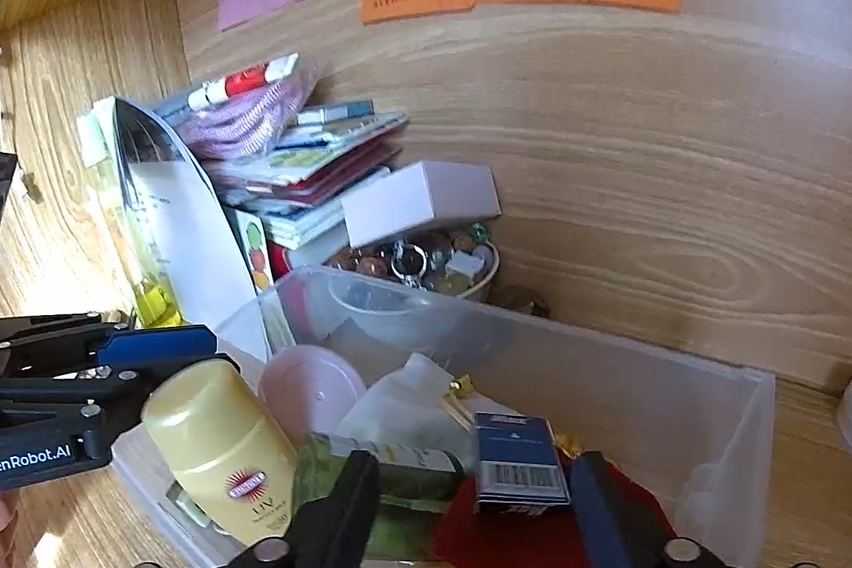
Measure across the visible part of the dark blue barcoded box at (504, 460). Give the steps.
Actual size ~ 2.7 cm
Edge pixels: (475, 462), (559, 458)
Size in pixels = sqrt((559 - 475)**2 + (462 - 458)**2) = 84 px
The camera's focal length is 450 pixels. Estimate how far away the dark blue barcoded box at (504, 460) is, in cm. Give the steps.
Depth = focal length * actual size / size in pixels = 450 * 2.7 / 84 = 14.5 cm
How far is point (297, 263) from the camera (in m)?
0.27
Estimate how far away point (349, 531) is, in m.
0.09
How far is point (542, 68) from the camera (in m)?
0.22
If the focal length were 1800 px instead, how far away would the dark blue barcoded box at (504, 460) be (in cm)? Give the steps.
Depth = focal length * actual size / size in pixels = 1800 * 2.7 / 84 = 57.9 cm
